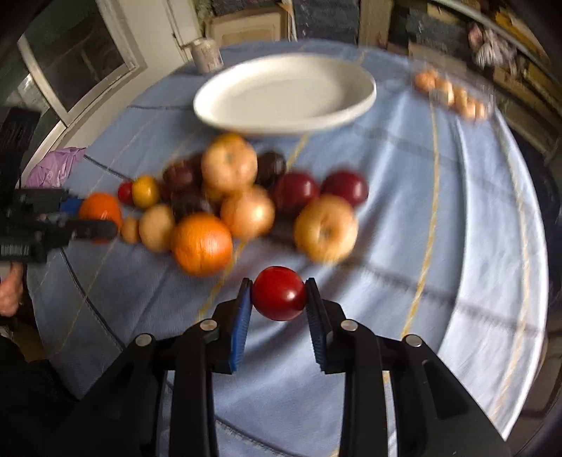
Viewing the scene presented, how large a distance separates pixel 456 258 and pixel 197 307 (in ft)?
0.75

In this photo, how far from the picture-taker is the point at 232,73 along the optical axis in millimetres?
296

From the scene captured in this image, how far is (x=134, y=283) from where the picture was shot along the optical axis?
17.8 cm

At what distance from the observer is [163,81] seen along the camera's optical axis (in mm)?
415

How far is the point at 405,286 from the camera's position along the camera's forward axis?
144 millimetres

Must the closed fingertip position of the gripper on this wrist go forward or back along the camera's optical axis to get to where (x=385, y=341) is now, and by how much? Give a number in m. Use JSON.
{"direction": "back", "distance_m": 0.060}

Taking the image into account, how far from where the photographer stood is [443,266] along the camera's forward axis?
0.468 ft

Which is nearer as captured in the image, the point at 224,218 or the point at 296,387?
the point at 296,387

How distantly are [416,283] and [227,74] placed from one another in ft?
1.31

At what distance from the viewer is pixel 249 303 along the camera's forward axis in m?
0.11

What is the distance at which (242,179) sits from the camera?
0.16 meters

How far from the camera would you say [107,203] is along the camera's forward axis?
0.13 m

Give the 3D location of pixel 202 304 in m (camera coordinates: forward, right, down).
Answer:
(0.161, -0.062, 0.060)

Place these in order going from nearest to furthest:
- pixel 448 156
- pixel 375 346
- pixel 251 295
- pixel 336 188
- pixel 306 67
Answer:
1. pixel 375 346
2. pixel 251 295
3. pixel 336 188
4. pixel 448 156
5. pixel 306 67

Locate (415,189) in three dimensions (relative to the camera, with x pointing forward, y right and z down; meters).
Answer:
(0.180, 0.137, -0.042)

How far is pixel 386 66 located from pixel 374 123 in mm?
256

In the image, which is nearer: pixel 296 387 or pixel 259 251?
pixel 296 387

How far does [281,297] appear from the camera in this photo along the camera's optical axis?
4.09 inches

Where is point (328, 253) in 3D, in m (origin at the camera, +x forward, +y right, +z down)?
(0.142, 0.034, 0.015)

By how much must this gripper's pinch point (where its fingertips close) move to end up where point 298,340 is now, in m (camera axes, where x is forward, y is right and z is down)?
(0.009, 0.014, 0.041)

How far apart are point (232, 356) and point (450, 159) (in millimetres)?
292

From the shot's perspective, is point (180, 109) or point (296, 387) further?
point (180, 109)

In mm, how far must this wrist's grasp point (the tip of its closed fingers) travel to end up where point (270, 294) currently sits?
25

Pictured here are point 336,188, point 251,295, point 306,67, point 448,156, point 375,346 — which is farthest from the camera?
point 306,67

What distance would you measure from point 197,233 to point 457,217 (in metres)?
0.23

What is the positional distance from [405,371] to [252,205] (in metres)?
0.14

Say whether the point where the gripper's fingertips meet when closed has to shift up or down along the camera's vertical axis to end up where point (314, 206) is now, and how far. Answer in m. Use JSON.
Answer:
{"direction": "up", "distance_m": 0.053}
